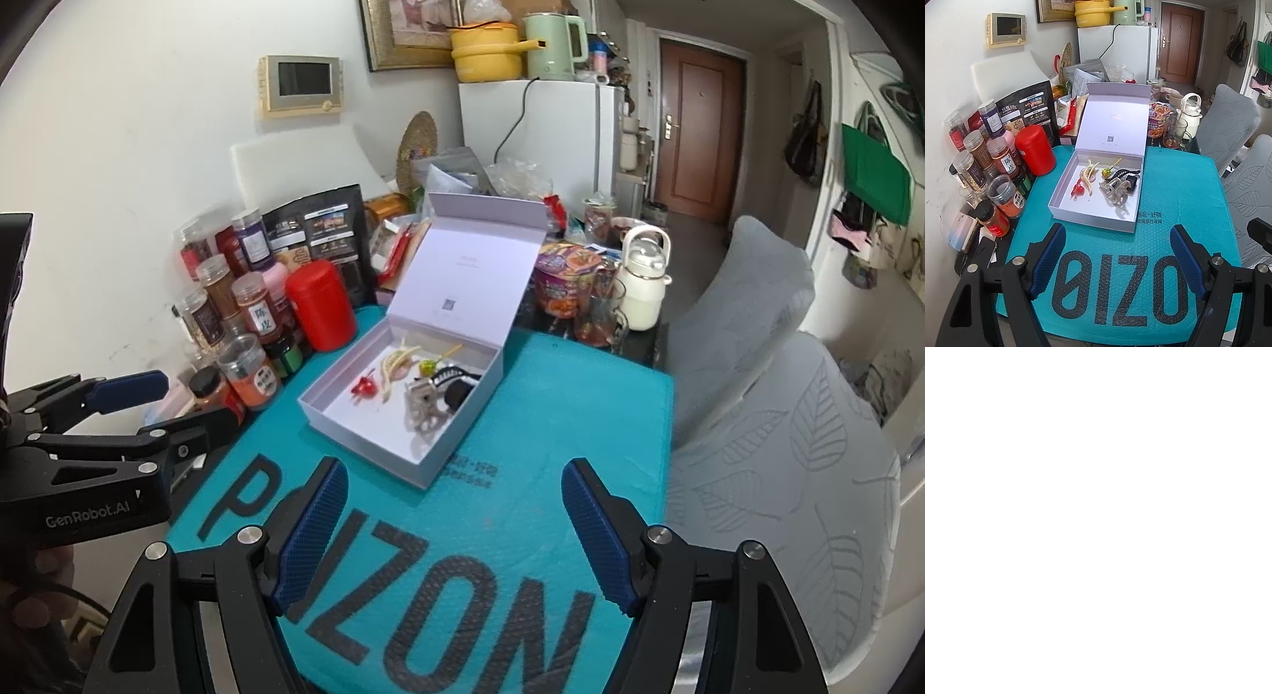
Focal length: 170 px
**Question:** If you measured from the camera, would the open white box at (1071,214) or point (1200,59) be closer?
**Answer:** open white box at (1071,214)

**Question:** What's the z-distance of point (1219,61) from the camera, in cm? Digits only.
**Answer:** 196.2

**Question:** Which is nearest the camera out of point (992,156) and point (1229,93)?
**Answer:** point (992,156)

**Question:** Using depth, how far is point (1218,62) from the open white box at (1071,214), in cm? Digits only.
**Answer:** 335.1

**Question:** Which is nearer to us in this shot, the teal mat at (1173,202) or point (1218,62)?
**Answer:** teal mat at (1173,202)

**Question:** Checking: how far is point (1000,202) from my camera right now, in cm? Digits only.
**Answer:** 40.8

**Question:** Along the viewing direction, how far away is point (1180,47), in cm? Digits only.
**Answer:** 267.6

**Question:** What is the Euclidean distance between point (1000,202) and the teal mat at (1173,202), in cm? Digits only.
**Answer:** 48.0

